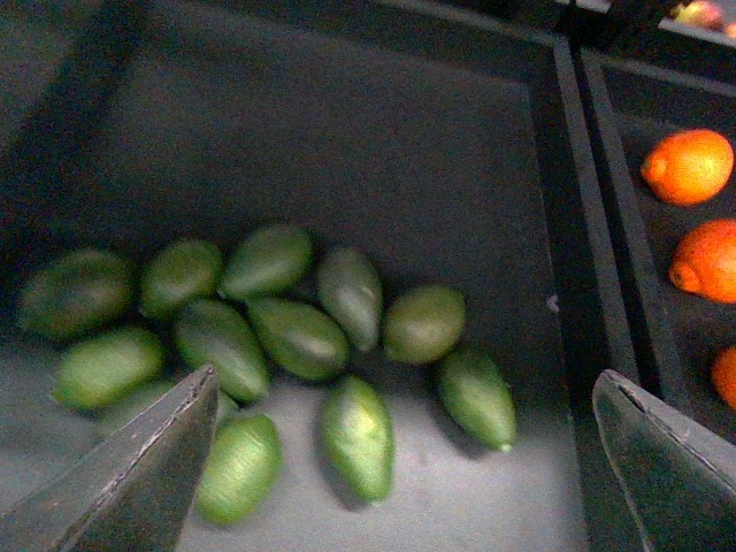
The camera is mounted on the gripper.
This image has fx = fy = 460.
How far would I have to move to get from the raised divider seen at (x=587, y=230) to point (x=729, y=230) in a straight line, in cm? Approx. 16.8 cm.
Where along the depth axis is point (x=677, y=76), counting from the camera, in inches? Approx. 26.0 in.
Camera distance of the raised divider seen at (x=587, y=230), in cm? Approx. 48.3 cm.
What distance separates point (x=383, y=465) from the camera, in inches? Approx. 13.7 in.
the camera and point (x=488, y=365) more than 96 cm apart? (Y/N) N.
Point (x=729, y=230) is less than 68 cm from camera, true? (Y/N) Y.
